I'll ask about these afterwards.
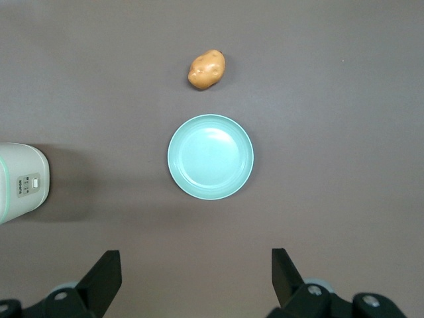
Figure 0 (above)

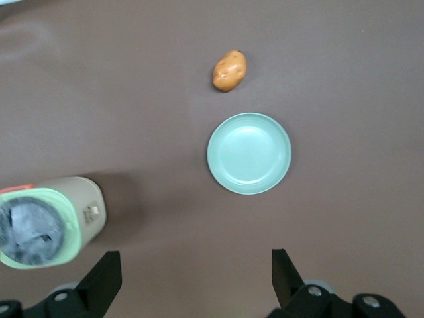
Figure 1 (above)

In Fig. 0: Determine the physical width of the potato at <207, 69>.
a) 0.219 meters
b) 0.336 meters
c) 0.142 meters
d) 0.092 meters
d

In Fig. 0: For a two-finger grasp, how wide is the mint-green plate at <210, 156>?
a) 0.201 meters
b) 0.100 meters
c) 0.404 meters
a

